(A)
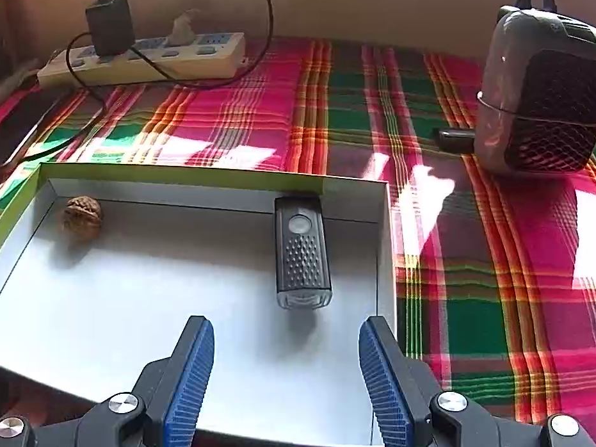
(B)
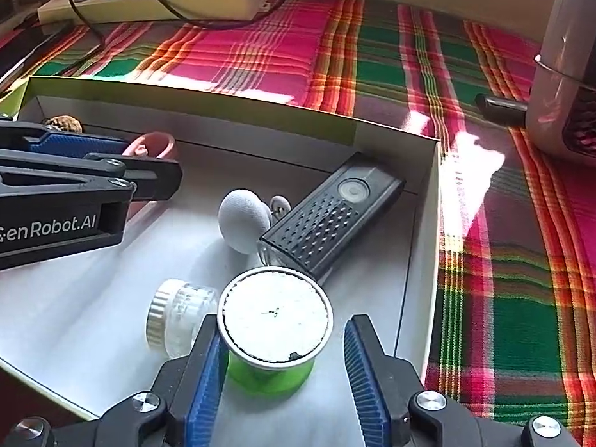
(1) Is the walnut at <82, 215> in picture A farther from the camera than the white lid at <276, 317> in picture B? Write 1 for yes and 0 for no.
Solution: 1
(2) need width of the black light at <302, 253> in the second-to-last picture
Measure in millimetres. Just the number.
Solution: 26
